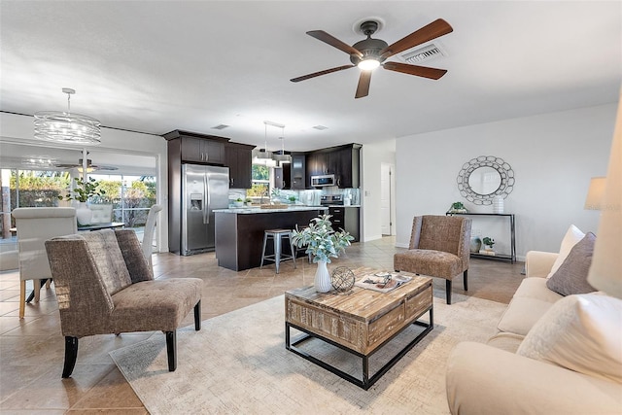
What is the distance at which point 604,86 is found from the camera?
3.51 metres

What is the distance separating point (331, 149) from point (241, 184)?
2.45 m

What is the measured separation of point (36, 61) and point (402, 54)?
3.41m

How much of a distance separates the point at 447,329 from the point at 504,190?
379 centimetres

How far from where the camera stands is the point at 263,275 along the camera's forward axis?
164 inches

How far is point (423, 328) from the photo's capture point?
2.42 m

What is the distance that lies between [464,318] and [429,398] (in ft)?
4.19

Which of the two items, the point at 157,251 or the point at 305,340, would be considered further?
the point at 157,251

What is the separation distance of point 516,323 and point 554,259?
4.05ft

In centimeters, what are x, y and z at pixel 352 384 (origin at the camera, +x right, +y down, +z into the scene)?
(24, 104, 174)

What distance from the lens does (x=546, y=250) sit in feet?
15.7

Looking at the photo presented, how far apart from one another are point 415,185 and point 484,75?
10.7ft

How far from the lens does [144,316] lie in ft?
5.97

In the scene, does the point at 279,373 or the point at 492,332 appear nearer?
the point at 279,373

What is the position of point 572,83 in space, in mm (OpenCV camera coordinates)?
(3035, -1441, 3406)

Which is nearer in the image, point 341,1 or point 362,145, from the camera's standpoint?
point 341,1

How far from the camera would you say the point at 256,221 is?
4637mm

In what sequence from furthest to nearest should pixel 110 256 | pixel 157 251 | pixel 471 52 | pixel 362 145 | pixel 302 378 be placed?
pixel 362 145 > pixel 157 251 > pixel 471 52 > pixel 110 256 > pixel 302 378

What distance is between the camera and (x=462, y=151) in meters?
5.57

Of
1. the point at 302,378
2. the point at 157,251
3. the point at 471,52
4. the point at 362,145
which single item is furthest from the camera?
the point at 362,145

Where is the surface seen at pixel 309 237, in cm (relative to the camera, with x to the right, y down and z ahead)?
(-1, 22, 213)

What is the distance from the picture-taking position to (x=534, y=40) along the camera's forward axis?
2.45m

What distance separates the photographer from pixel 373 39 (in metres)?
2.24
